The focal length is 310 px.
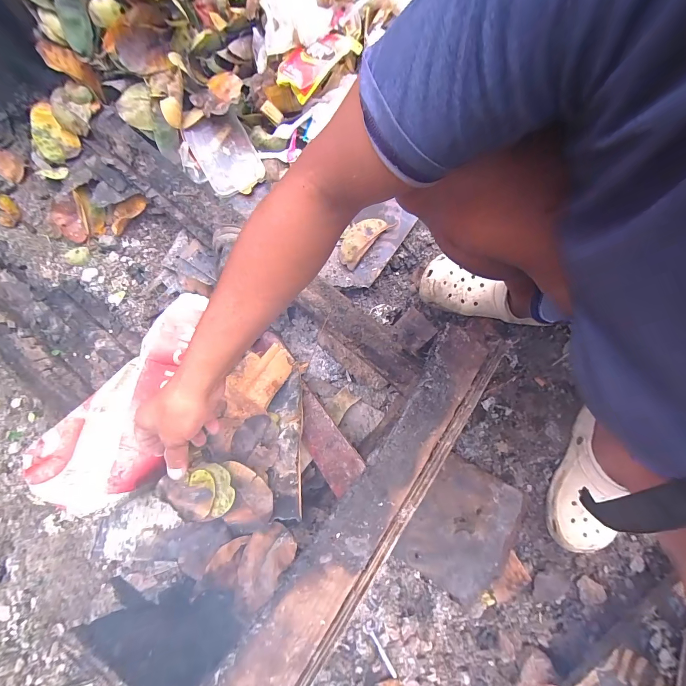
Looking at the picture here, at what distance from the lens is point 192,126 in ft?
2.14

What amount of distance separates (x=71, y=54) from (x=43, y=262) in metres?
0.46

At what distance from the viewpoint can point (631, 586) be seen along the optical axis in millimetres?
558

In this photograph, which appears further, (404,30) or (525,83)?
(404,30)

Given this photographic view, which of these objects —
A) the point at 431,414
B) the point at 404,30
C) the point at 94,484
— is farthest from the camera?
the point at 94,484

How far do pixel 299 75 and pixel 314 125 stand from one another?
84mm

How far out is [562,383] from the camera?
0.61 m

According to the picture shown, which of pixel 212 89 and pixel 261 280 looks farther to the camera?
pixel 212 89

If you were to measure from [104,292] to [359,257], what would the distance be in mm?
577

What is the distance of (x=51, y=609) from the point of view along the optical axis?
0.55m

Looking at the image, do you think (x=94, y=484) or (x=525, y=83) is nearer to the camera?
(x=525, y=83)

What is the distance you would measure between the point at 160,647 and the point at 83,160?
936 mm

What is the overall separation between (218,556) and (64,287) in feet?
2.03

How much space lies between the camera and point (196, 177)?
66.7 centimetres

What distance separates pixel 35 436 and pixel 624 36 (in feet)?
3.09

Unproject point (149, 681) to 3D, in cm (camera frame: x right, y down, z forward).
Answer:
(-17.7, 31.0, 28.6)

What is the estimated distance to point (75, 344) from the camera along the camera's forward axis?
62.5 centimetres

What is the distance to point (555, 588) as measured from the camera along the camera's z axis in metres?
0.56

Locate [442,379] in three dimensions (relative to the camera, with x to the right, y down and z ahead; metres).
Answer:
(0.116, 0.043, 0.366)

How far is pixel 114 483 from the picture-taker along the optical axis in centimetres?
41.1

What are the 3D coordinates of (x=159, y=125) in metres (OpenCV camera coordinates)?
(-0.400, -0.474, 0.671)

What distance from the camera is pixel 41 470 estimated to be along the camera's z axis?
409 millimetres

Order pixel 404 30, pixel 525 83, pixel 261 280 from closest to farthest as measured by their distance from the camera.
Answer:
pixel 525 83
pixel 404 30
pixel 261 280
